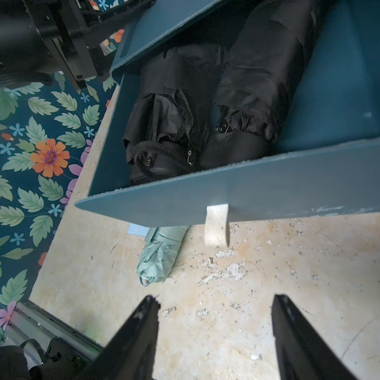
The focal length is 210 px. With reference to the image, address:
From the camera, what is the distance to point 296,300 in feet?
0.765

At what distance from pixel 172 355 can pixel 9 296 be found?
0.520m

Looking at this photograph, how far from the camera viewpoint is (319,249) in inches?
9.30

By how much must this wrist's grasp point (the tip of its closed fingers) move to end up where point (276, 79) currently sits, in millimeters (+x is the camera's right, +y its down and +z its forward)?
(39, -106, 17)

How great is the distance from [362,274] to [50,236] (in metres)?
0.735

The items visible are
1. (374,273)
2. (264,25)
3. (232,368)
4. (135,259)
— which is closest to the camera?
(264,25)

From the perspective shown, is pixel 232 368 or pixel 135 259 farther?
pixel 135 259

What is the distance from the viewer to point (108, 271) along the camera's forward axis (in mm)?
436

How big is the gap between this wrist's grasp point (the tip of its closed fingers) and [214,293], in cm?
21.4

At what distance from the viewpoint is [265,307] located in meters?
0.249

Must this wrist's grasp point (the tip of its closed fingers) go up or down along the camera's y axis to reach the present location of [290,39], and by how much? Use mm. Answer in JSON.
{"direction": "up", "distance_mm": 127}

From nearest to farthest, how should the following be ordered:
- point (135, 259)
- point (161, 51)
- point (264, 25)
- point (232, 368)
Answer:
point (264, 25), point (161, 51), point (232, 368), point (135, 259)

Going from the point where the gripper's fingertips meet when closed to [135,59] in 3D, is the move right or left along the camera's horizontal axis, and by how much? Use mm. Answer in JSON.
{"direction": "left", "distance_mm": 52}

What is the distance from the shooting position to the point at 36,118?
629mm

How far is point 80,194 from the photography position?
624 millimetres

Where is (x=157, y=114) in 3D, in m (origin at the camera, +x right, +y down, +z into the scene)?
(-0.021, -0.050, 0.150)

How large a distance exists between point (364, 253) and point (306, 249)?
5.6 centimetres

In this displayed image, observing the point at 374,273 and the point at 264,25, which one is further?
the point at 374,273

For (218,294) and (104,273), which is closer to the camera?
(218,294)

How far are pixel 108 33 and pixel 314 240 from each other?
0.289m

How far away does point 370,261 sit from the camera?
20.7 centimetres

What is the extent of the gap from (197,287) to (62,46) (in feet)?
0.973

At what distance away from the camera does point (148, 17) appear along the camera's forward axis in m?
0.179

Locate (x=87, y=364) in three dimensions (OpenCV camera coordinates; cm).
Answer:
(-16.7, 27.1, 37.4)

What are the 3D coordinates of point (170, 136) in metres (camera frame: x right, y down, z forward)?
(-0.012, -0.034, 0.145)

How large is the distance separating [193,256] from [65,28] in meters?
0.286

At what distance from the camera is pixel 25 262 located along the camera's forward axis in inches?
24.09
